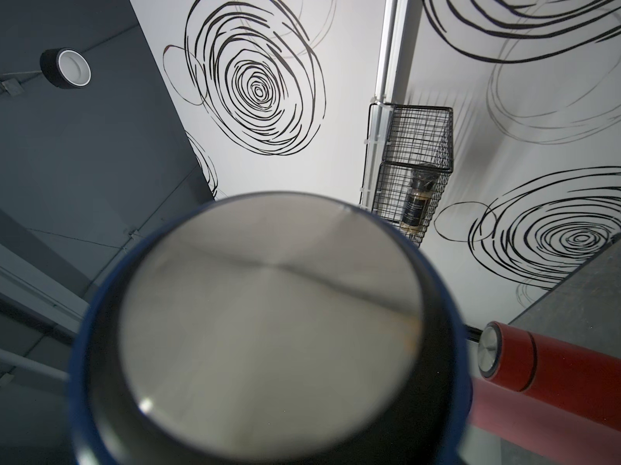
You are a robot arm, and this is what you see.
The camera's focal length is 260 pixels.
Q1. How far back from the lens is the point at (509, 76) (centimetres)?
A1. 41.6 cm

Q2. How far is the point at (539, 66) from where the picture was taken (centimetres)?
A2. 39.8 cm

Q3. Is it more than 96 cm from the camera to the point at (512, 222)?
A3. nope

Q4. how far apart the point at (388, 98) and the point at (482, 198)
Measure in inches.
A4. 11.3 in

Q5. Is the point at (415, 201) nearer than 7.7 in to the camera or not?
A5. nope

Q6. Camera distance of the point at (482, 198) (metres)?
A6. 0.571 m

